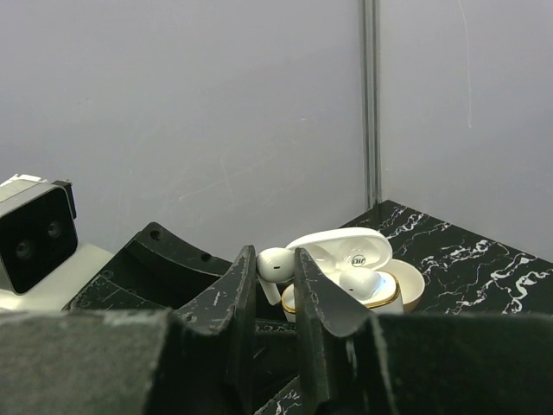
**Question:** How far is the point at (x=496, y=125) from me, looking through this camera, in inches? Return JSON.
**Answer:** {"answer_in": 24.0}

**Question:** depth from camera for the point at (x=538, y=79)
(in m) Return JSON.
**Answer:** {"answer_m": 0.528}

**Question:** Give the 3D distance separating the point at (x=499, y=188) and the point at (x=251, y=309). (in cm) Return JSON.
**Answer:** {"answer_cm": 70.2}

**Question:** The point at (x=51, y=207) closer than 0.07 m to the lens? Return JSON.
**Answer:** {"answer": false}

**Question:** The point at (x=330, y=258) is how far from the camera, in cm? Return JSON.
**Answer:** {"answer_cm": 16.3}

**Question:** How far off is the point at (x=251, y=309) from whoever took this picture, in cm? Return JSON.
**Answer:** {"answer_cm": 10.8}

